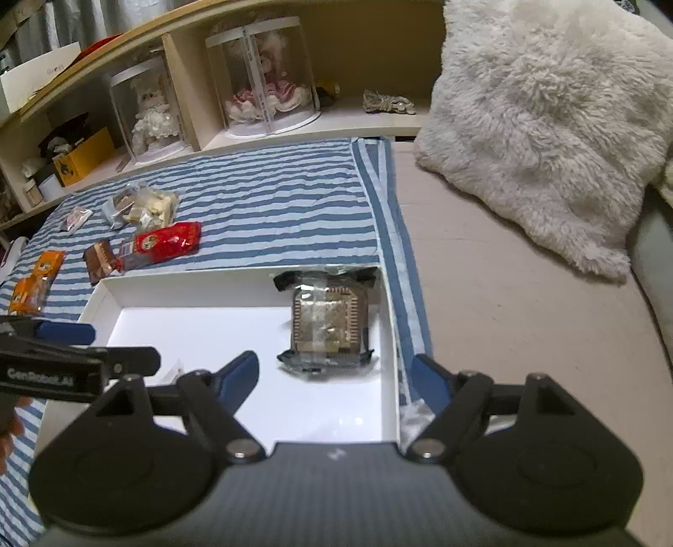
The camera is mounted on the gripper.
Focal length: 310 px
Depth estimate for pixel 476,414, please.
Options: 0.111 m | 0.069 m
0.069 m
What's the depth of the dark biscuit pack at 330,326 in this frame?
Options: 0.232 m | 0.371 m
0.232 m
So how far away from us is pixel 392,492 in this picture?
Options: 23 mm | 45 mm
45 mm
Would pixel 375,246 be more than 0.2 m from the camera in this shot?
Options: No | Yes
Yes
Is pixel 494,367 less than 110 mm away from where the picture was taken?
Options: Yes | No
No
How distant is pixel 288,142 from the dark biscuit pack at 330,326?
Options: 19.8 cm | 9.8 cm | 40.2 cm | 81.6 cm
40.2 cm
